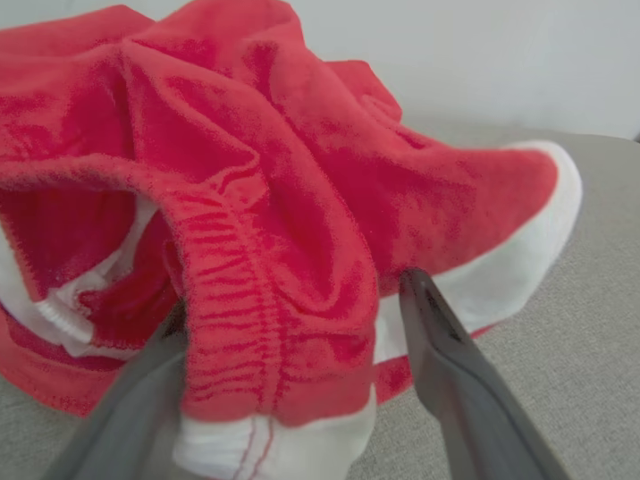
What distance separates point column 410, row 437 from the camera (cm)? I'd say 16.8 centimetres.
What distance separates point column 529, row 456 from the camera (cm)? I'd say 6.1 centimetres.
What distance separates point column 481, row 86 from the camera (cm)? I'd say 60.2 centimetres.
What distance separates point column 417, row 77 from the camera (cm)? I'd say 55.2 centimetres.
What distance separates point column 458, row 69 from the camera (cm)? I'd say 56.5 centimetres.
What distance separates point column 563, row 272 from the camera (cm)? I'd say 27.9 centimetres.
